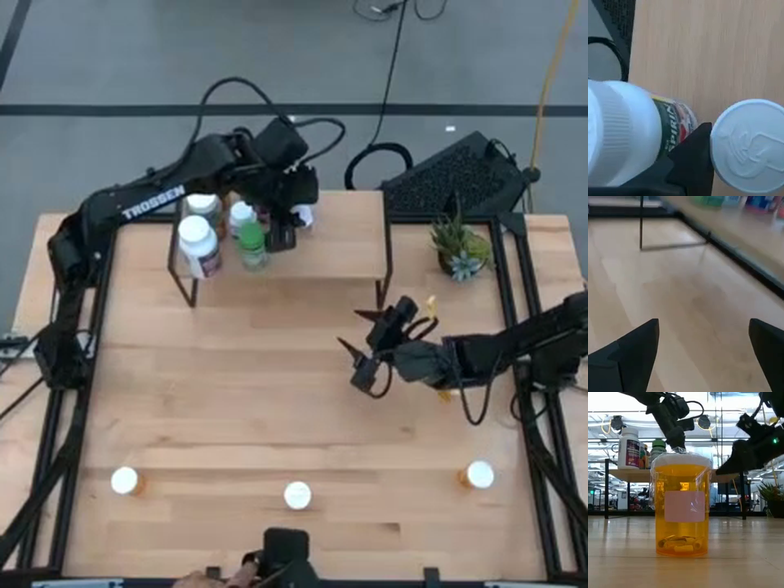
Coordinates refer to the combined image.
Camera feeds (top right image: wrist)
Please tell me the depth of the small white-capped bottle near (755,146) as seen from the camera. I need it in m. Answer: 0.088
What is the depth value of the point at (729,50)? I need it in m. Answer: 0.172
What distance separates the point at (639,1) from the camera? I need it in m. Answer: 0.204
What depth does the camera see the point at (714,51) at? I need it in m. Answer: 0.176
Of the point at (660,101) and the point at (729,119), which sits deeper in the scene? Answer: point at (660,101)
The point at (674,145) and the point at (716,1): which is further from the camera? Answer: point at (716,1)
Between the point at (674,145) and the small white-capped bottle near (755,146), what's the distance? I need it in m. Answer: 0.043
